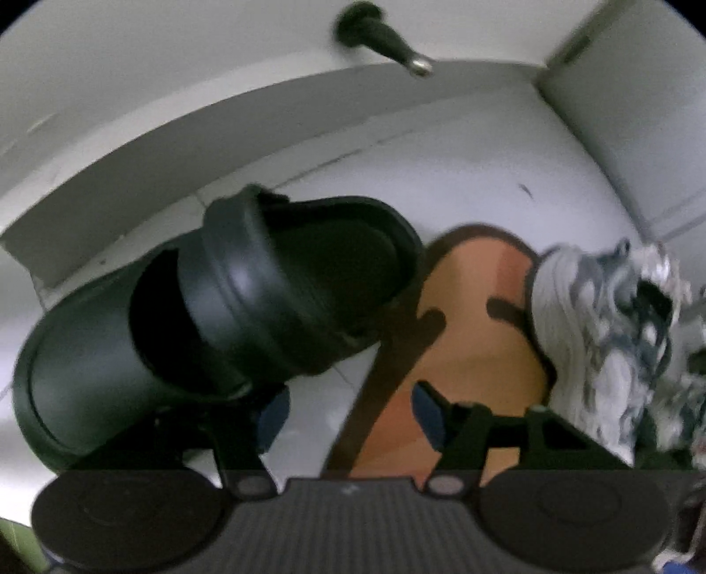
viewer distance to the spot at column 336, row 142 ... 269 mm
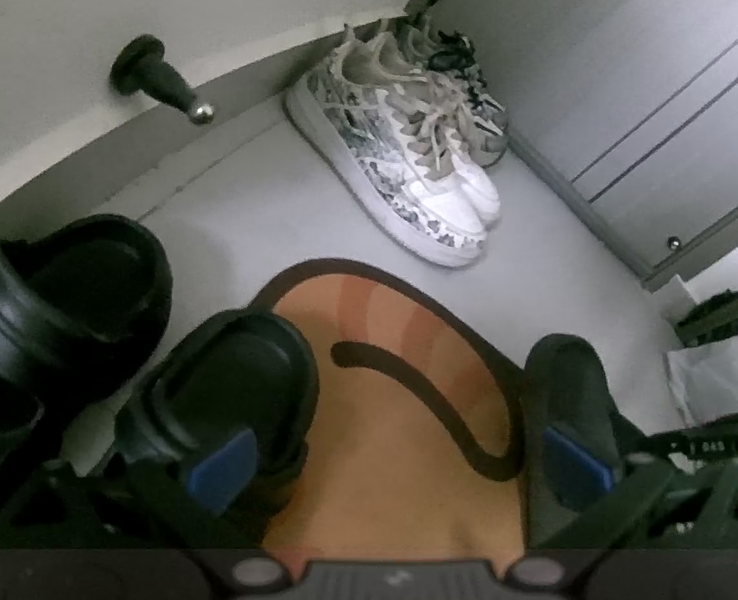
viewer distance to the spot at column 201, row 77 ... 345 mm
